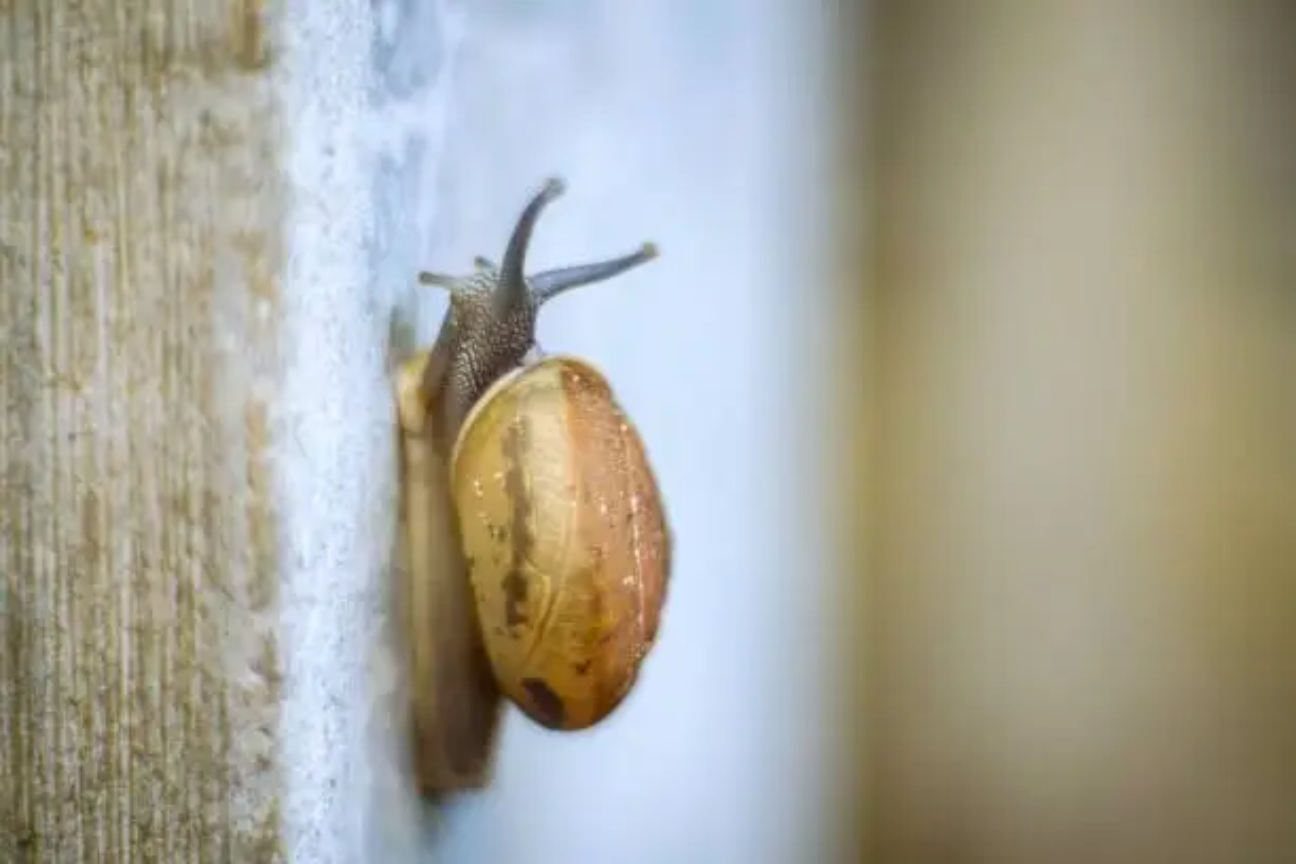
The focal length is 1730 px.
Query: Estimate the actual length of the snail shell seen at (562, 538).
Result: 1.6 centimetres
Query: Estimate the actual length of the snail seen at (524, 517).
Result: 2.5 centimetres
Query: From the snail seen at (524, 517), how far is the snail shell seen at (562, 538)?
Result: 0.2 centimetres
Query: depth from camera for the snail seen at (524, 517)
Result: 7.4 centimetres
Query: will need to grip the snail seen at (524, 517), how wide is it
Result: 1.1 centimetres
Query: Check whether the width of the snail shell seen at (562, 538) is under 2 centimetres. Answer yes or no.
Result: yes
